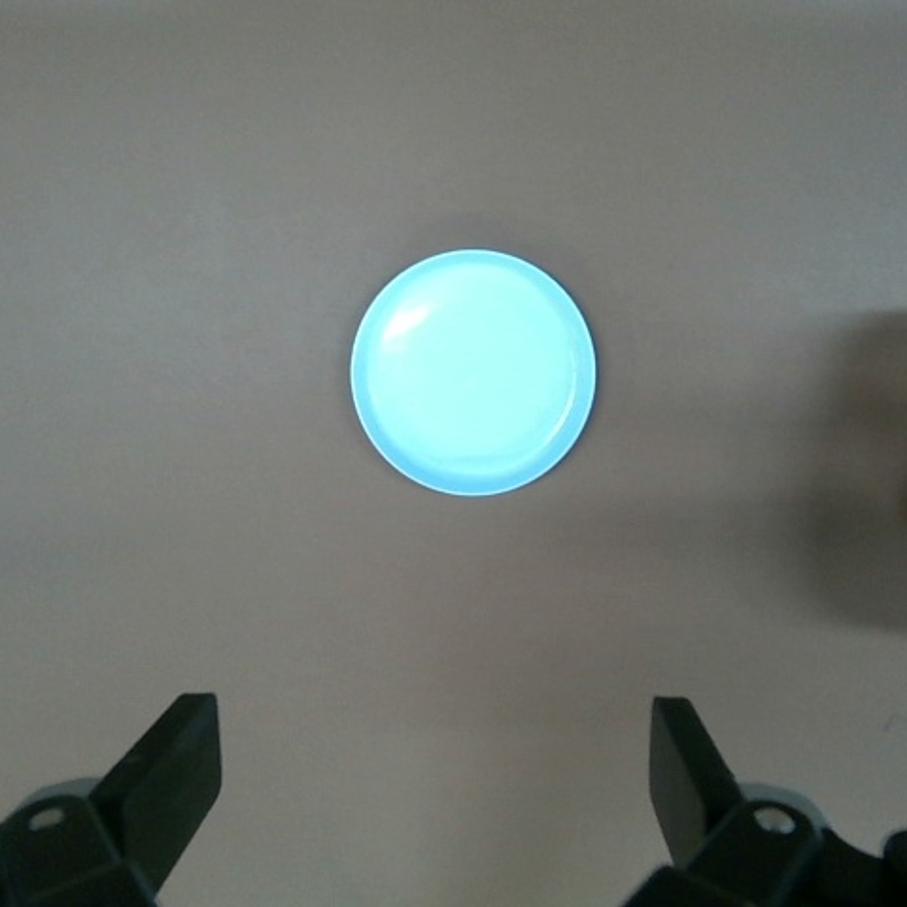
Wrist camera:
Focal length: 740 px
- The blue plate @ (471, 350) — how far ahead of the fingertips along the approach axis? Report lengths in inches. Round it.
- about 16 in
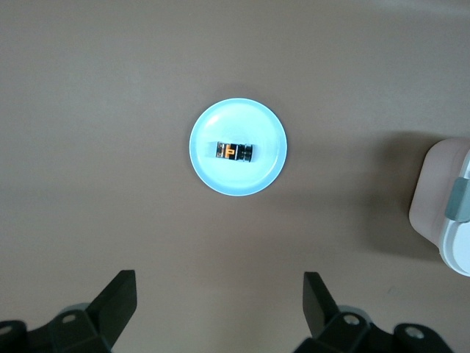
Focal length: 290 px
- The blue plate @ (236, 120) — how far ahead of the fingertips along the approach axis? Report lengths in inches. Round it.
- about 16 in
